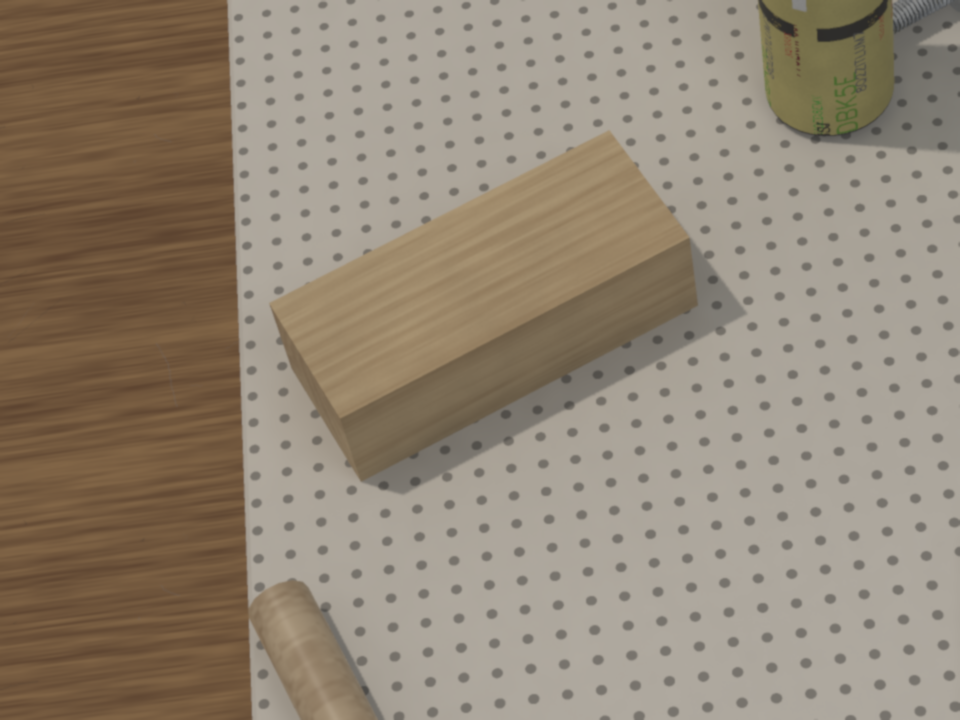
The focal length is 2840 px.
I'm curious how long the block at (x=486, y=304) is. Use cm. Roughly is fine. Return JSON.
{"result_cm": 16}
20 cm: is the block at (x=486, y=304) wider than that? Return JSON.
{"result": false}
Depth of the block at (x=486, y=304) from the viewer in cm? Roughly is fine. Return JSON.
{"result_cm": 108}
